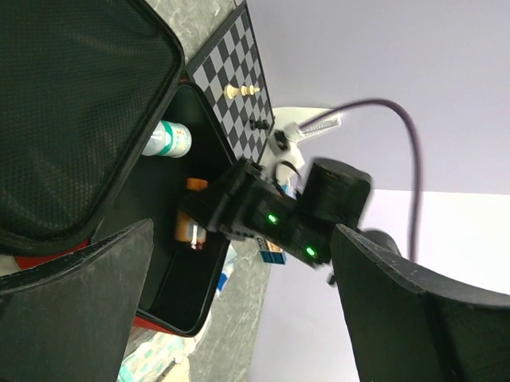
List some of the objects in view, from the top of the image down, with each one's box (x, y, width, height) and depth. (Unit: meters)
- black mesh case: [0, 0, 184, 255], 0.239 m
- chessboard: [186, 2, 88, 160], 0.596 m
- black tray: [92, 83, 143, 253], 0.429 m
- white chess piece: [224, 84, 36, 15], 0.576 m
- white bottle: [142, 121, 50, 37], 0.382 m

